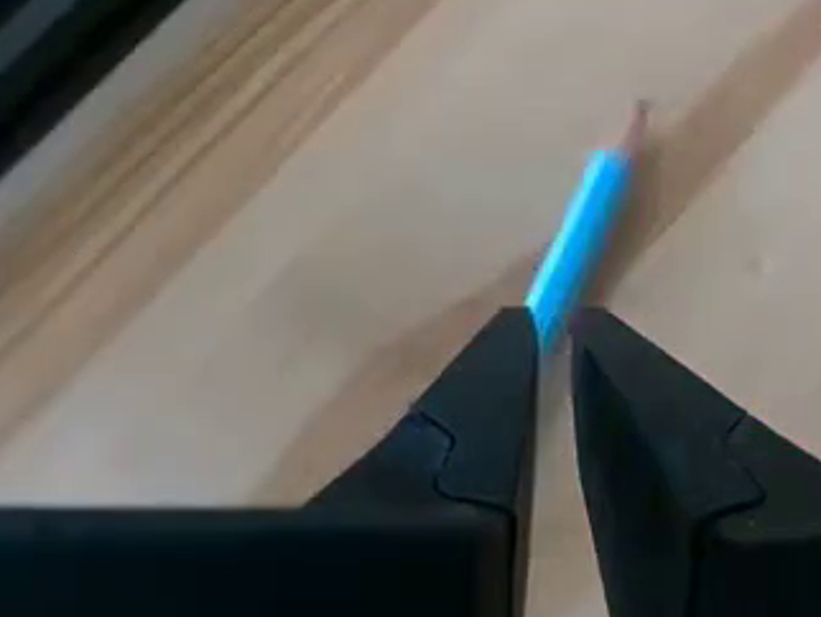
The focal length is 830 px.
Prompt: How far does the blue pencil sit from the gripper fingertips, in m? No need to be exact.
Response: 0.03 metres

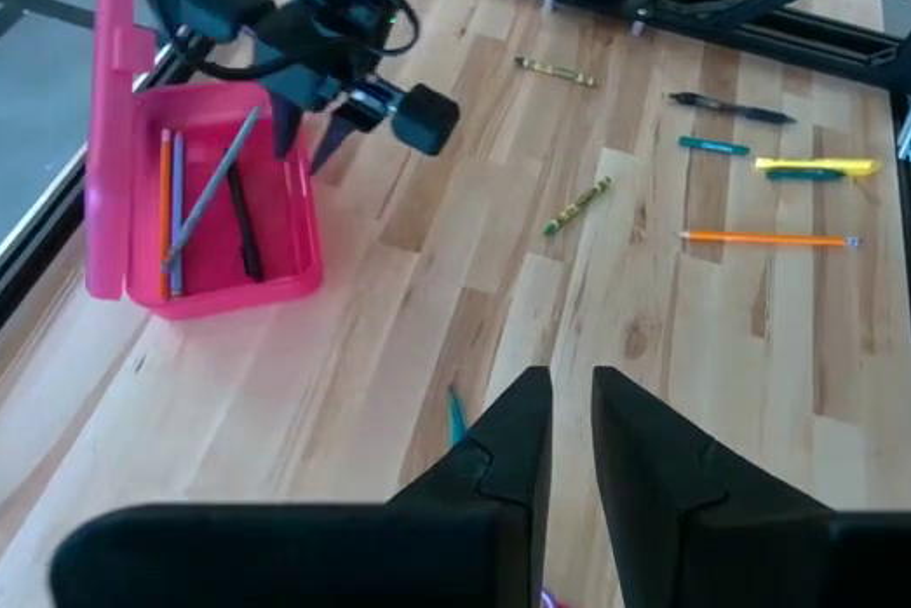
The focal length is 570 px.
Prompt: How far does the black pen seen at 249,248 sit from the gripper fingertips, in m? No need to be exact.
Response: 0.43 metres

